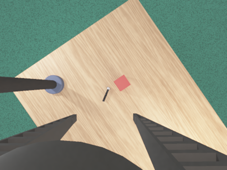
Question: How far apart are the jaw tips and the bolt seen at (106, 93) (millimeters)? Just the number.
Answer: 304

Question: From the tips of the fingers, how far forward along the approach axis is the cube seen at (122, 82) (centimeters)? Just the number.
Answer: 26.7

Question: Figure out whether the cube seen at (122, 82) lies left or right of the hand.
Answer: right

